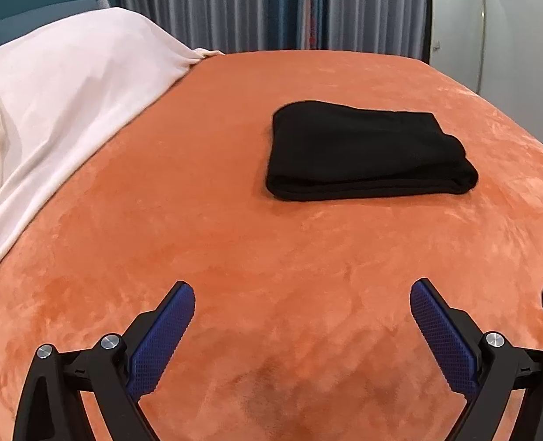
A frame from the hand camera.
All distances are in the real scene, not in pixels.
**Question:** How far is it from the spot at pixel (221, 38) over to the spot at pixel (125, 19)?
**Answer:** 118.6 cm

**Question:** Distance of the spot at pixel (125, 19) from the lens?
**Answer:** 69.6 cm

**Question:** Does the spot at pixel (390, 31) appear deeper in the image than the spot at pixel (221, 38)? Yes or no?
**Answer:** no

**Question:** Distance from the spot at pixel (219, 31) to the spot at pixel (390, 31)?
**Answer:** 126.9 cm

**Question:** For this image, is the camera closer to the spot at pixel (267, 371) or not, when compared with the spot at pixel (112, 48)? Yes or no?
**Answer:** yes

**Question:** Using depth, how far is the spot at pixel (267, 371) from the spot at pixel (112, 48)?
**Answer:** 92.4 cm

**Question:** From this vantage point, how far off is the spot at pixel (148, 51)?
**Answer:** 78.0 cm

